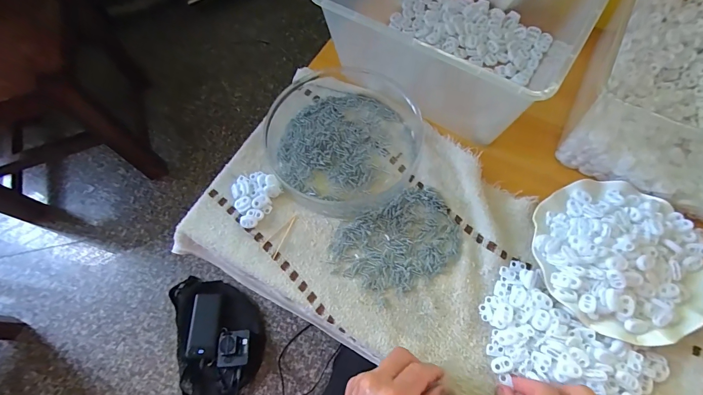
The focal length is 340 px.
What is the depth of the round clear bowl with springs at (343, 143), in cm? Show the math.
Endpoints: (265, 143), (422, 143)
Real span ≈ 21.4 cm
Apparent span = 422 − 265 = 157 px
Depth = focal length × real span / apparent span = 340 × 21.4 / 157 = 46.3 cm
